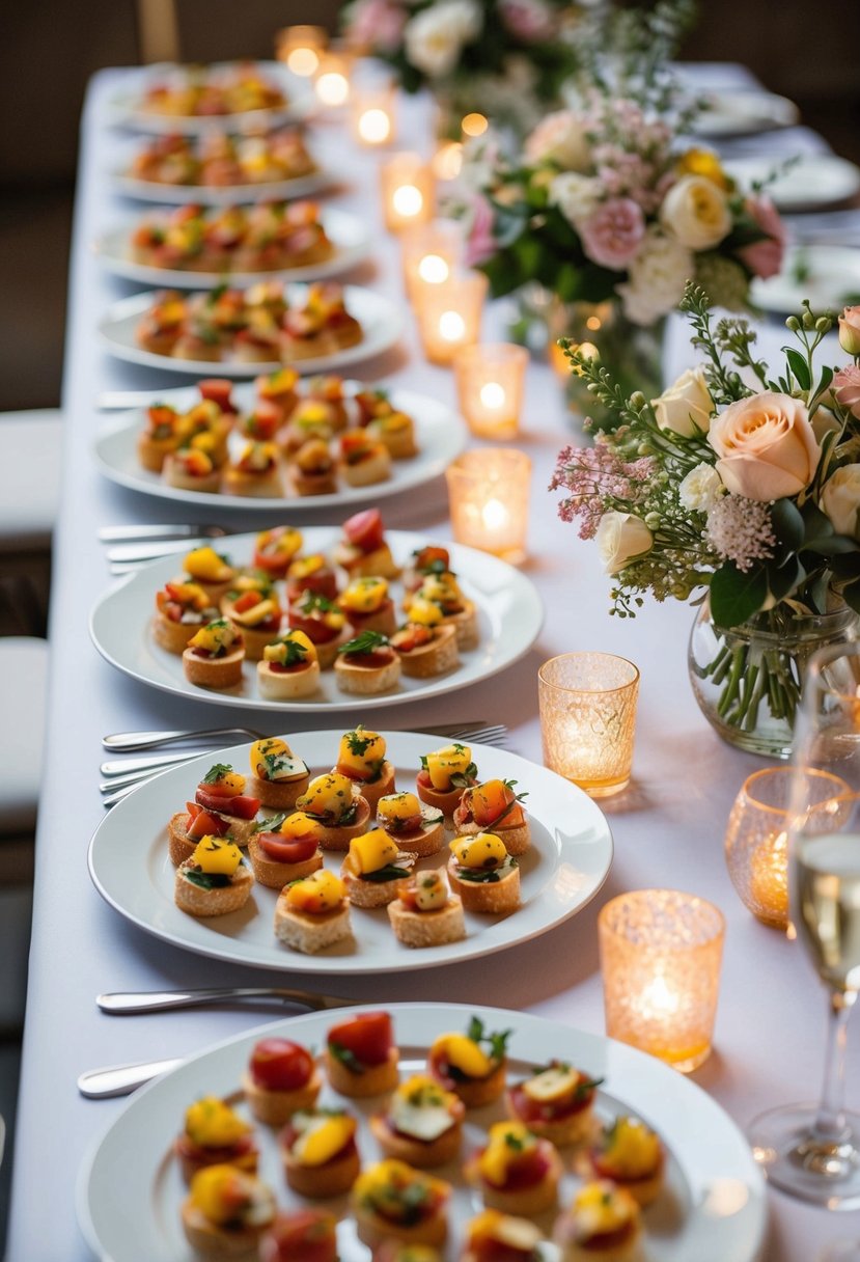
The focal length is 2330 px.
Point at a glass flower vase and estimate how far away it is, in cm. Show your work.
Position in the image: (759, 671)
Edge pixels: (709, 722), (835, 597)
Span in the image = sqrt((835 - 709)^2 + (722 - 597)^2) = 177 px
Actual span: about 10.1 cm
Depth = focal length * actual span / span in the image = 2330 * 10.1 / 177 = 133.0 cm
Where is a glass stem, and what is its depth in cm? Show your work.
Position in the image: (835, 1068)
Edge pixels: (829, 1139), (841, 992)
Span in the image = sqrt((841 - 829)^2 + (1139 - 992)^2) = 147 px
Actual span: about 6.6 cm
Depth = focal length * actual span / span in the image = 2330 * 6.6 / 147 = 104.6 cm
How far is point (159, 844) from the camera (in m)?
1.27
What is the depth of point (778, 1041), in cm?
114.4
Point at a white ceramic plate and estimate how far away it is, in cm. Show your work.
Position in the image: (376, 944)
Edge pixels: (92, 876), (610, 857)
Span in the image = sqrt((610 - 92)^2 + (876 - 857)^2) = 518 px
Actual span: about 27.5 cm
Depth = focal length * actual span / span in the image = 2330 * 27.5 / 518 = 123.7 cm
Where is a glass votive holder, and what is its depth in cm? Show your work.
Position in the image: (662, 974)
Edge pixels: (653, 889), (674, 1068)
Span in the image = sqrt((674 - 653)^2 + (1068 - 889)^2) = 180 px
Actual span: about 8.5 cm
Depth = focal length * actual span / span in the image = 2330 * 8.5 / 180 = 110.0 cm
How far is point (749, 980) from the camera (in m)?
1.19
